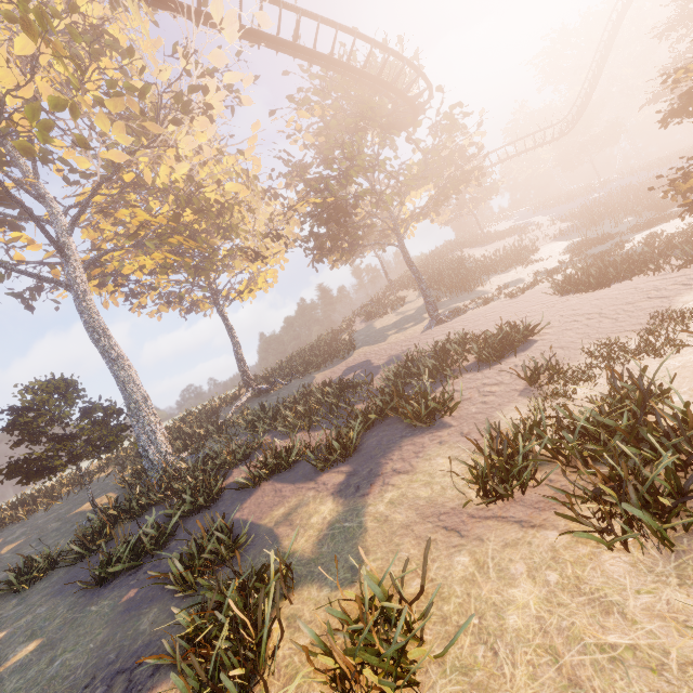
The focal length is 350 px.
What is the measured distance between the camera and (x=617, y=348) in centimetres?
1109

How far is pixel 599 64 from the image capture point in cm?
3472

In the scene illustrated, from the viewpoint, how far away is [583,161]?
5478cm

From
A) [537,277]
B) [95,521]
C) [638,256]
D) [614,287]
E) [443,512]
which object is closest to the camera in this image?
[443,512]

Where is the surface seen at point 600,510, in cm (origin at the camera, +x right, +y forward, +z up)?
(379, 517, -245)

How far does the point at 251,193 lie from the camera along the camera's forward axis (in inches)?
950

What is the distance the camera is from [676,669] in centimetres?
326

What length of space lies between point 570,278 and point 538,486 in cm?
1689

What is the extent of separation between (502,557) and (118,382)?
18.2 m

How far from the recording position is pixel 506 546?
18.4 feet

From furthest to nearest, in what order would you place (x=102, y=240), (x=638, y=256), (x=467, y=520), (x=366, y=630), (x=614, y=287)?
(x=102, y=240)
(x=638, y=256)
(x=614, y=287)
(x=467, y=520)
(x=366, y=630)

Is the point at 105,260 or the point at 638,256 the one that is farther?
the point at 105,260

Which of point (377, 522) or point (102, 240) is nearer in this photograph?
point (377, 522)

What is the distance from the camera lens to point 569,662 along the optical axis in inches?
146

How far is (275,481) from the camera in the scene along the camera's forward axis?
11641mm

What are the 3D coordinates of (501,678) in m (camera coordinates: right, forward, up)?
(1.72, 3.83, -3.67)

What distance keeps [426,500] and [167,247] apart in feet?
78.8

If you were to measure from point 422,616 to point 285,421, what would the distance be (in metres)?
13.3

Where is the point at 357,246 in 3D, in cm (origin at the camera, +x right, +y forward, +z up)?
(87, 2639, 763)

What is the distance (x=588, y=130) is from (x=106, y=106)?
61.8 metres

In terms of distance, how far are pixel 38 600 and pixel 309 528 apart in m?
9.39

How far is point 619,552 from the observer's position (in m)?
4.65

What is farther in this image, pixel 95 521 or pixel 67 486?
pixel 67 486
